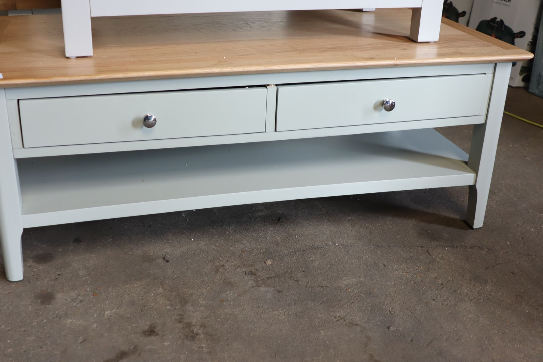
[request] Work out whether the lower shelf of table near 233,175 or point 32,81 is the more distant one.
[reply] The lower shelf of table near 233,175.
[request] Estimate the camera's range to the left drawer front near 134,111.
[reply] ~170 cm.
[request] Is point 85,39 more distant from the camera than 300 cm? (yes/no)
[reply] No.
